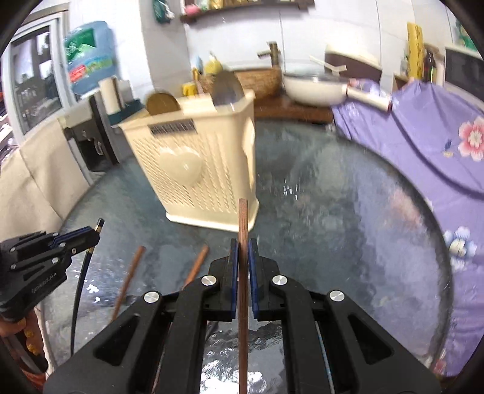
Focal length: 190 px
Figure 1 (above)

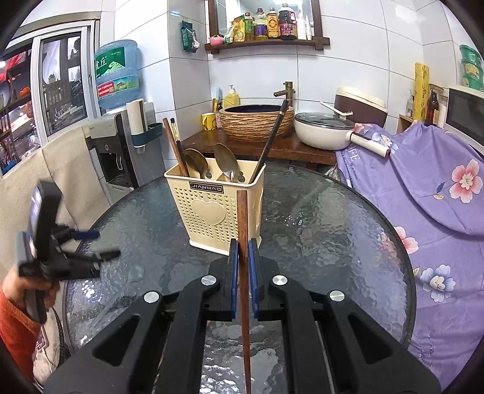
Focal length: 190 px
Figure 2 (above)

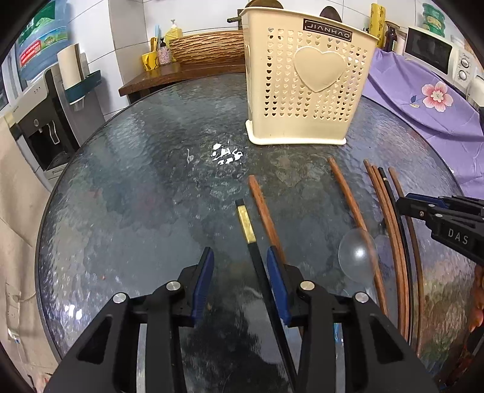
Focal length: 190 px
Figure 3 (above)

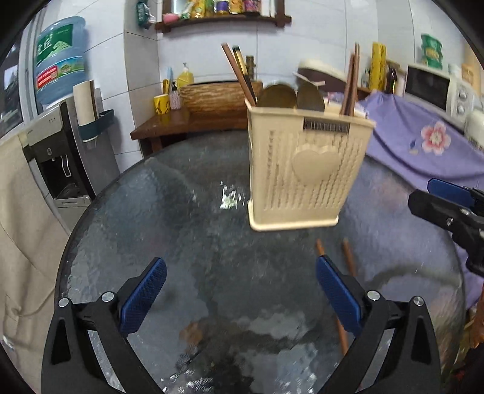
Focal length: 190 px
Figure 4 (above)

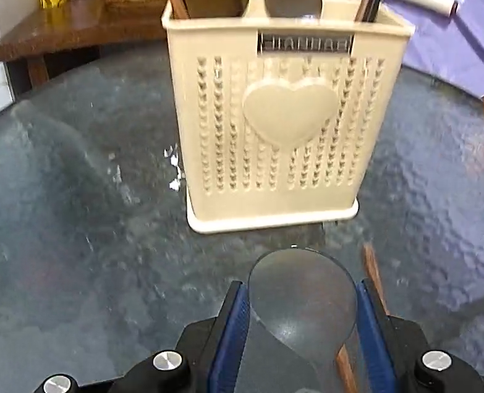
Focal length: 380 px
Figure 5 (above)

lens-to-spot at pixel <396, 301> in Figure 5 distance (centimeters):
24
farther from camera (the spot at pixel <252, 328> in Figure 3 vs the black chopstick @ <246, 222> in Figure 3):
black chopstick @ <246, 222> in Figure 3
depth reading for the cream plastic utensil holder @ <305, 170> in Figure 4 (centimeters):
19
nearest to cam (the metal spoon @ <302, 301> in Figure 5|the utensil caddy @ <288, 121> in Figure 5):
metal spoon
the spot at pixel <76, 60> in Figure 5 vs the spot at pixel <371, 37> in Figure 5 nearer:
spot at pixel <371, 37> in Figure 5
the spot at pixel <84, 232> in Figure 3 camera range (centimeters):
14
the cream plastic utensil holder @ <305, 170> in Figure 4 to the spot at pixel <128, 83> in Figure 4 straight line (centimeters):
84
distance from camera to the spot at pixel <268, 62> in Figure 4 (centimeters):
87
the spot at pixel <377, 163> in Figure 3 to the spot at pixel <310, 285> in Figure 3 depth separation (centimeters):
12
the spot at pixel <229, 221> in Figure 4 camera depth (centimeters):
26
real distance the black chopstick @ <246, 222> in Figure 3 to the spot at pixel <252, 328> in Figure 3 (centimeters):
8
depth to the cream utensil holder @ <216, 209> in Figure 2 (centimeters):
27
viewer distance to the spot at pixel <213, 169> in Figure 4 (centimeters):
38
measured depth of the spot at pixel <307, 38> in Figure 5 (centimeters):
19
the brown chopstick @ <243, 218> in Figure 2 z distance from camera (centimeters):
12
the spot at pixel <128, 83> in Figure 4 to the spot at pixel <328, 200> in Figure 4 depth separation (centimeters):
35
